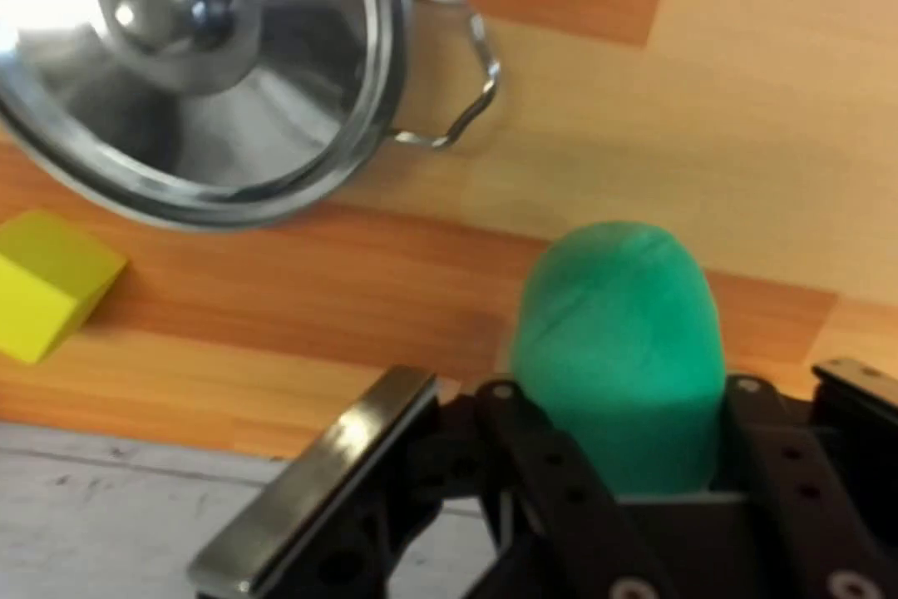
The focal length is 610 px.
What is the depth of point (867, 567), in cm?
7.1
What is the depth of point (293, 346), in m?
0.205
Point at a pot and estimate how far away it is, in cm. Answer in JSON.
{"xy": [203, 109], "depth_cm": 15.6}
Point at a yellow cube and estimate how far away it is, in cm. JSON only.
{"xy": [44, 269], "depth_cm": 17.1}
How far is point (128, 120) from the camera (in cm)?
15.5
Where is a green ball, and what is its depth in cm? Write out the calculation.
Position in the image: (617, 346)
Opposite edges: (510, 358), (722, 358)
Apparent span = 722 - 510 = 212 px
Physical span ≈ 4.3 cm
Distance = focal length × physical span / apparent span = 610 × 4.3 / 212 = 12.4 cm
